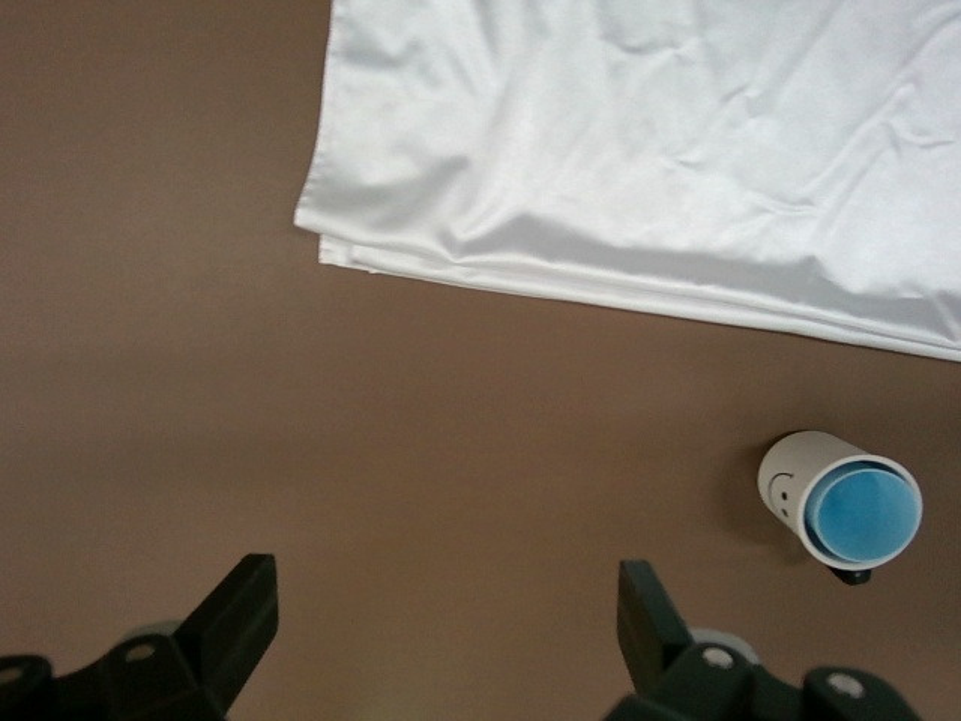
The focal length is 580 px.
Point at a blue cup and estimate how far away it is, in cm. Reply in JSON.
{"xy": [862, 509], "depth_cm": 45.5}
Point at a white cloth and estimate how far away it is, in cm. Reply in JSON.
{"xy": [742, 164], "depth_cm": 48.4}
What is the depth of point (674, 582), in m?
0.550
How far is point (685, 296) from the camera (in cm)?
49.9
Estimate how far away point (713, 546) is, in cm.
54.3
